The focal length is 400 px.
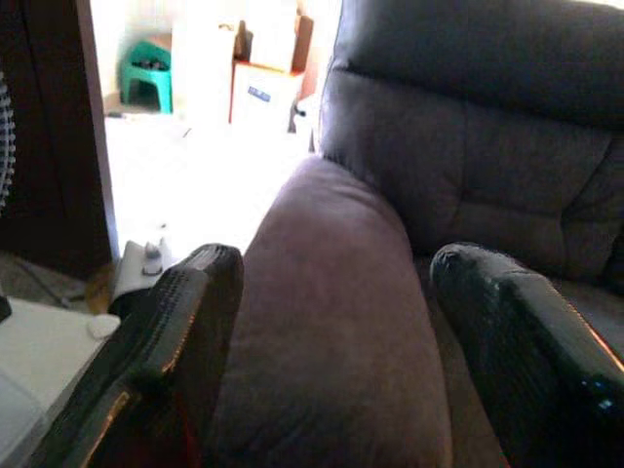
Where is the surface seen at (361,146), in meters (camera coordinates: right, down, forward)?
(0.089, -0.162, 0.756)

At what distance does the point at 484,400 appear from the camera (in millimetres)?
79

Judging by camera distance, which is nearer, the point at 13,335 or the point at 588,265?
the point at 13,335

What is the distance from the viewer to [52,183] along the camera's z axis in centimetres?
96.4

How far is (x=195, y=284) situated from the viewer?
2.84 inches

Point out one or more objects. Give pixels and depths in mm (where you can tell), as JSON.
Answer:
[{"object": "grey-brown armrest", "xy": [331, 332], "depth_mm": 379}, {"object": "green stool", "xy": [147, 74]}]

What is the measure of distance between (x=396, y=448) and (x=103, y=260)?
0.957 m

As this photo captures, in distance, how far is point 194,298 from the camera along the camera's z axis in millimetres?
68

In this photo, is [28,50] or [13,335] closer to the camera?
[13,335]

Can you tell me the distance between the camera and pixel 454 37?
2.305ft

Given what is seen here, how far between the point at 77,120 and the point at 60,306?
1.533ft

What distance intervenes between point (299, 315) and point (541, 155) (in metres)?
0.648

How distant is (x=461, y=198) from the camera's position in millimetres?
781

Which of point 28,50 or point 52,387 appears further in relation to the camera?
point 28,50

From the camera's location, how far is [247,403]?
32.5cm

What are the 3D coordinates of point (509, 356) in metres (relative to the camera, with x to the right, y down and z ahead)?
(0.034, 0.022, 0.069)

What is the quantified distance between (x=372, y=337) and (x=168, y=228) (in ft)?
2.732

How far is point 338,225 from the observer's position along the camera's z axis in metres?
0.559
